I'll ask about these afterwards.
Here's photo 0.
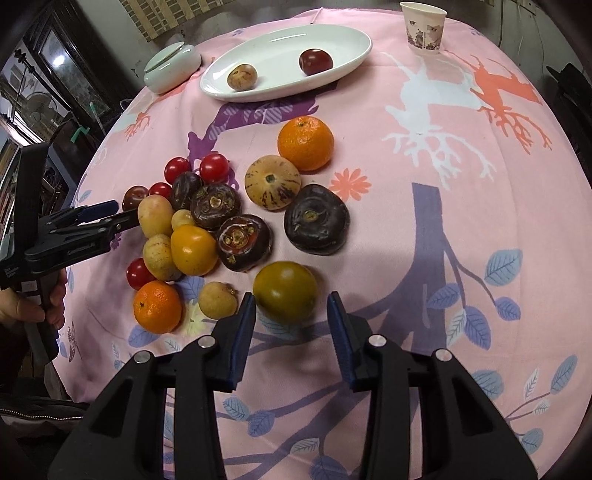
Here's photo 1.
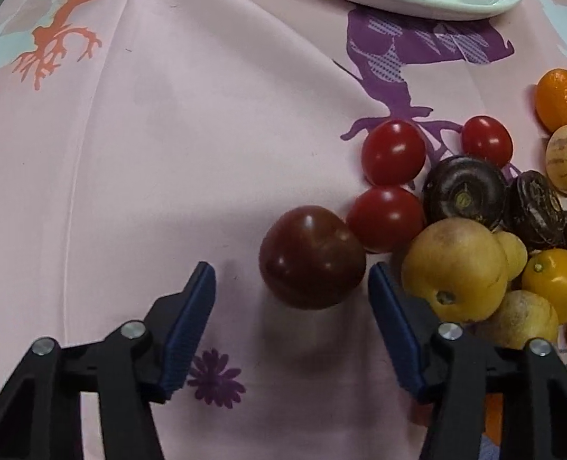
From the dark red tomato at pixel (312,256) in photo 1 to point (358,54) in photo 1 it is 14 centimetres.
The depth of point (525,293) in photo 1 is 11 centimetres.
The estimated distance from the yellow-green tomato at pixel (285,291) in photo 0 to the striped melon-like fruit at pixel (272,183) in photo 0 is 8 centimetres.
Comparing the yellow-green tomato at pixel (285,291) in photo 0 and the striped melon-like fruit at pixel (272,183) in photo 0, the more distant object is the striped melon-like fruit.
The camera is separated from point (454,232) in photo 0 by 14 centimetres.
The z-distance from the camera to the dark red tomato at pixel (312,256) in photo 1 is 11 centimetres.
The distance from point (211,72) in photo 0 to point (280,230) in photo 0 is 31 centimetres.
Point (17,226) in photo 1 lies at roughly 15 centimetres from the camera.
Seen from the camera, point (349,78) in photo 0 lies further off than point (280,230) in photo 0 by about 5 centimetres.
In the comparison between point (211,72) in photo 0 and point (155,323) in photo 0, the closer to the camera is point (155,323) in photo 0.
